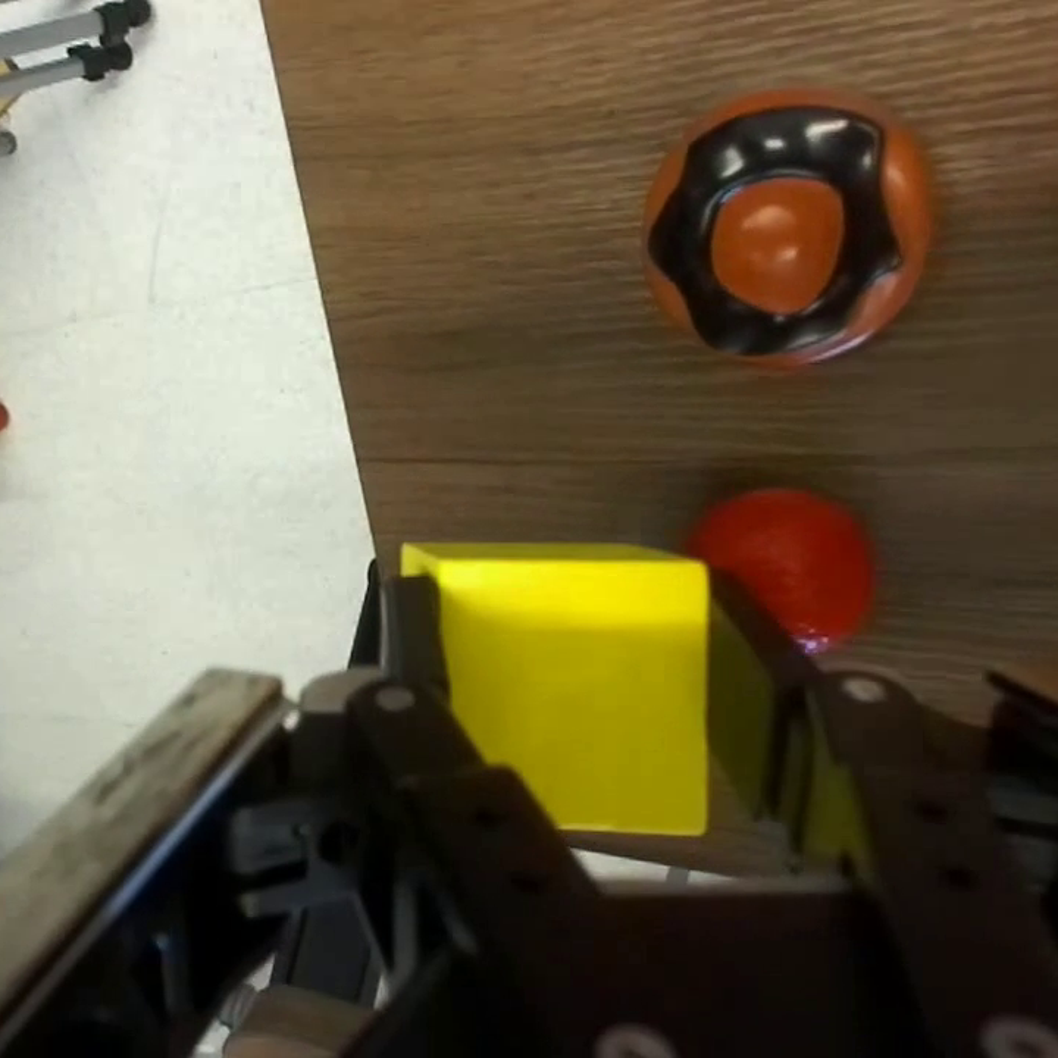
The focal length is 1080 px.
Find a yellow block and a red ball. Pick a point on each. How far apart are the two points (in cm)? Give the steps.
Yellow block: pixel (575, 619), depth ≈ 15.5 cm
Red ball: pixel (776, 538), depth ≈ 24.8 cm
Offset in the image plane ≈ 6.4 cm
Depth offset = 24.8 - 15.5 = 9.3 cm
Distance = sqrt(offset in the image plane^2 + depth offset^2) = sqrt(6.4^2 + 9.3^2) = 11.3 cm
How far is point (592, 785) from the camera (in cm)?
15.6
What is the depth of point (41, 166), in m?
1.175
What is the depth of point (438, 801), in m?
0.098
